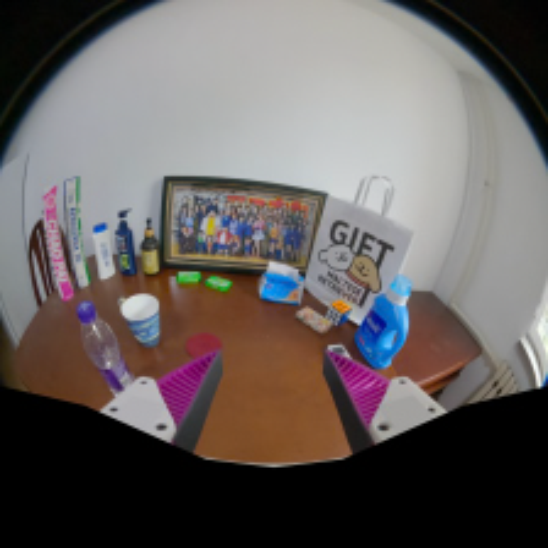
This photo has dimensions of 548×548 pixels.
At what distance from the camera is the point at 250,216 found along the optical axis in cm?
74.9

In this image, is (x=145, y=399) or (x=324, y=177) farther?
(x=324, y=177)

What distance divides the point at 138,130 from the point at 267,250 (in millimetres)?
731

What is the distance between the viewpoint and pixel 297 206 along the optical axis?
0.769 meters

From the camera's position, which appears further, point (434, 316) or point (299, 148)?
point (434, 316)

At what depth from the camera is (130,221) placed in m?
0.718

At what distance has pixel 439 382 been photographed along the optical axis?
0.523 m

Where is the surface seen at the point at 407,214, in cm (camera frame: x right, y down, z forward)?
(66.5, -29.6, 89.8)

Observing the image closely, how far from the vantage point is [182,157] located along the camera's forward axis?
0.649 meters

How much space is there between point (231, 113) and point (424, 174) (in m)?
0.945

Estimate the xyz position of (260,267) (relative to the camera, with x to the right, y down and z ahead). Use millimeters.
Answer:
(-56, -19, 808)

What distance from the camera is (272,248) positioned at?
803 millimetres

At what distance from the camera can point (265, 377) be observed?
43.0cm

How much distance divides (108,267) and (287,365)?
2.267 feet

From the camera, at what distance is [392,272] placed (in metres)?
0.519

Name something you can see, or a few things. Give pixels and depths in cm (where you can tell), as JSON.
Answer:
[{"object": "wooden table", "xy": [258, 355], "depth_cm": 48.3}, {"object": "blue spray bottle", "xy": [387, 326], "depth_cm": 45.5}, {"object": "purple cap", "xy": [86, 311]}, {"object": "white cup", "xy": [143, 319]}]

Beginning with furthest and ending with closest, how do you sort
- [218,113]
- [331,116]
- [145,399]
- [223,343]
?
[331,116], [218,113], [223,343], [145,399]

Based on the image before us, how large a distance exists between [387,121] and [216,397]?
3.768 ft
